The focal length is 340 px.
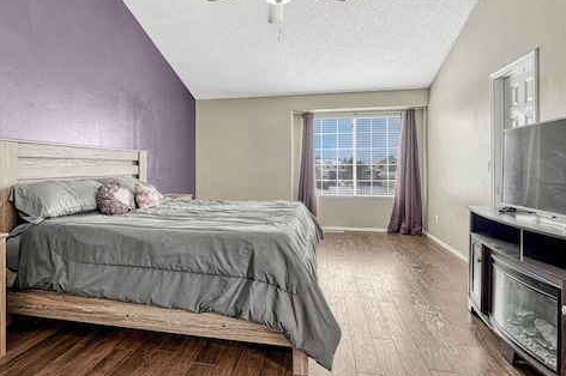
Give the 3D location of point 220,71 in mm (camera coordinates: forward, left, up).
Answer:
(4945, 957, 1760)

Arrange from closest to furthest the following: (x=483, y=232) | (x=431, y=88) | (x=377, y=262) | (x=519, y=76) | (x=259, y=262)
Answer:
1. (x=259, y=262)
2. (x=483, y=232)
3. (x=519, y=76)
4. (x=377, y=262)
5. (x=431, y=88)

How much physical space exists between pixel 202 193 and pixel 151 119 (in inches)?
74.4

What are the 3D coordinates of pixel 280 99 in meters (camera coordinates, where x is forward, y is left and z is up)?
(5.78, 0.07, 1.52)

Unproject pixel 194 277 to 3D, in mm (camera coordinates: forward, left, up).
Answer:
(1945, 510, -504)

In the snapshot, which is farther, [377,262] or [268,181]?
[268,181]

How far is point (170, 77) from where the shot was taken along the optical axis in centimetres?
491

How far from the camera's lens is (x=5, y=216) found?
2.24 meters

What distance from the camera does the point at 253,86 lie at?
540cm

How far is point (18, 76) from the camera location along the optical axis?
8.01 feet

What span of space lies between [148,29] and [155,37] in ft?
0.53

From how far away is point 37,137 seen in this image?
8.71 feet

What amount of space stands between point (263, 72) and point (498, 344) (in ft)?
13.4

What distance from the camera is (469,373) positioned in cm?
197

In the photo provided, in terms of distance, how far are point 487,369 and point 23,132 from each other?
3.49 metres

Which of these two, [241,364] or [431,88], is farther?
[431,88]

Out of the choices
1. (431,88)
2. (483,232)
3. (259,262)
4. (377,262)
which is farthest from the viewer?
(431,88)

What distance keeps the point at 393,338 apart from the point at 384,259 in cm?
194

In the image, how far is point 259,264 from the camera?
1.89 metres

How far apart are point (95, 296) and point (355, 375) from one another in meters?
1.54

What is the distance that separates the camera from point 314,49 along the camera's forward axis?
4.43 metres

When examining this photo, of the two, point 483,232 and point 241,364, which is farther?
point 483,232

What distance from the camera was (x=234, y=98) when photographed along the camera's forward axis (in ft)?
19.3
